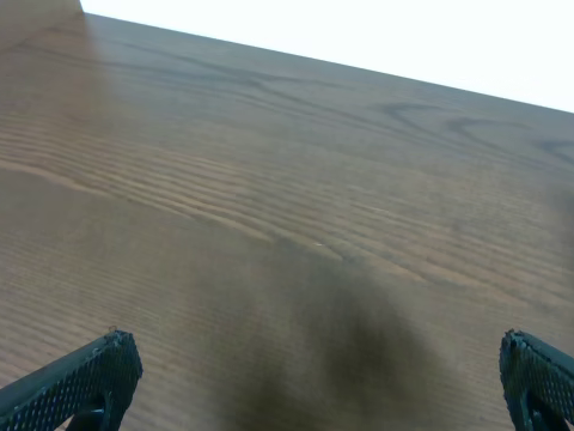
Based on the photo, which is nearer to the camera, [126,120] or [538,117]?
[126,120]

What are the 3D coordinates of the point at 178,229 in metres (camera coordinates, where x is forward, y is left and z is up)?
(0.347, 0.094, -0.012)

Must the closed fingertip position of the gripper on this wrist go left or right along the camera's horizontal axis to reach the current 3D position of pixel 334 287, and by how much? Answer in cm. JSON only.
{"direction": "right", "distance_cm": 3.2}

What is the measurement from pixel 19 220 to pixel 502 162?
48.8cm

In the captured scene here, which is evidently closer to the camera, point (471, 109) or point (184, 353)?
point (184, 353)

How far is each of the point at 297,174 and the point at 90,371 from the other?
0.33m

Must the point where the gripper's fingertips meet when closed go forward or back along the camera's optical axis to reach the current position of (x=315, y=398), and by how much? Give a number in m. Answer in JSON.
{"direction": "forward", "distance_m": 0.157}

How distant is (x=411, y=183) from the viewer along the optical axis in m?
0.40

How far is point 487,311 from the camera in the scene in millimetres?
296

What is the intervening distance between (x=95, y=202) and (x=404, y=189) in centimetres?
29.6

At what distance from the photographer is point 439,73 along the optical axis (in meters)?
0.52

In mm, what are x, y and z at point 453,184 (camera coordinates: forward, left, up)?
(397, -176, 32)

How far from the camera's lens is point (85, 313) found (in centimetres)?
29.1

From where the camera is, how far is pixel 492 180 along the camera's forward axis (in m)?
0.41

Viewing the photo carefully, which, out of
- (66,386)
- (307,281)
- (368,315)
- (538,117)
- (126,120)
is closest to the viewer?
(66,386)

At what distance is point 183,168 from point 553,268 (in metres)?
0.36

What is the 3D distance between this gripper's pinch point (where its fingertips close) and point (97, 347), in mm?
47

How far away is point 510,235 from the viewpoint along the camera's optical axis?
1.155 ft

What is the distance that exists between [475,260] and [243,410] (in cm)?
22.7

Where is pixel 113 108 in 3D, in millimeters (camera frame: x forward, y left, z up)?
(471, 204, 126)

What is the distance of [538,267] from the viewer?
32.6 centimetres

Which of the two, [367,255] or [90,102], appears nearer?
[367,255]

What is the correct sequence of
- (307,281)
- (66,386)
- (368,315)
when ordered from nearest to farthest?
1. (66,386)
2. (368,315)
3. (307,281)

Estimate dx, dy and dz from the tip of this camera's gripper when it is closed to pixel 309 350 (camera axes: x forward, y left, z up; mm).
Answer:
(179, -10, -61)

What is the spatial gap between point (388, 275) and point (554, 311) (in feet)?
0.45

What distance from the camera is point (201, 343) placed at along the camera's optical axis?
27.7 centimetres

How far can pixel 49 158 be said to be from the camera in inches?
16.01
